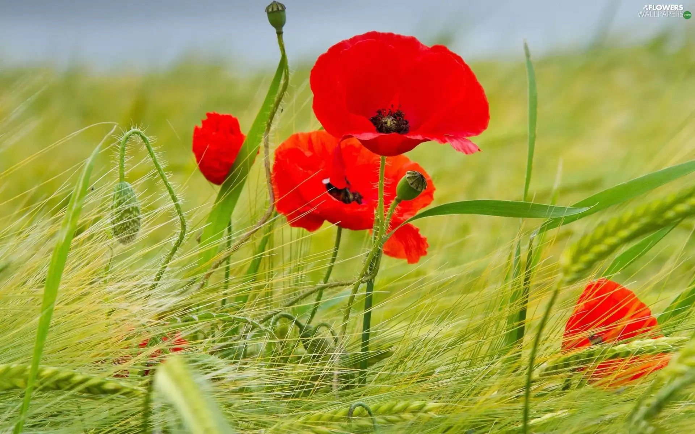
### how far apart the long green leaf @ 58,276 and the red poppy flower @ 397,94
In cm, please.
16.5 cm

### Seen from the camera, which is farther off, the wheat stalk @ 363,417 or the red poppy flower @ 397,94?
the red poppy flower

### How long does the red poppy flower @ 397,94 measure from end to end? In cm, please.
7.1 cm

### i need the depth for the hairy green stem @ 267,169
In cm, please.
45.3 cm

